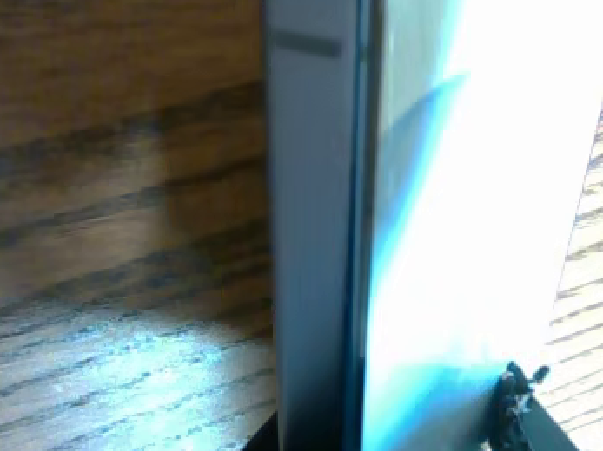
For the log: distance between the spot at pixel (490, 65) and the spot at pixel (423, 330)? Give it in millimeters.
38 mm
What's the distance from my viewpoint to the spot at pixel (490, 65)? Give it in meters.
0.070 m
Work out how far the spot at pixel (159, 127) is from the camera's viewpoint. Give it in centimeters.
8.1 cm
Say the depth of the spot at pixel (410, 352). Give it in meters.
0.081 m
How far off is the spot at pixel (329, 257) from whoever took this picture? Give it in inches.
2.9 in
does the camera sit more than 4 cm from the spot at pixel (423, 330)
Yes
